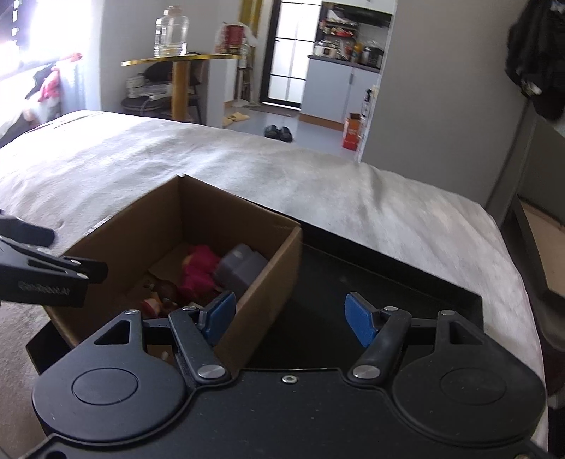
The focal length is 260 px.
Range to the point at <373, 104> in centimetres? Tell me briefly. 137.0 cm, roughly.
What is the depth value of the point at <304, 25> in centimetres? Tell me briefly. Roughly 237.4 cm from the viewpoint.
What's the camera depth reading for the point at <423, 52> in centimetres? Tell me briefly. 103.6 cm from the camera.
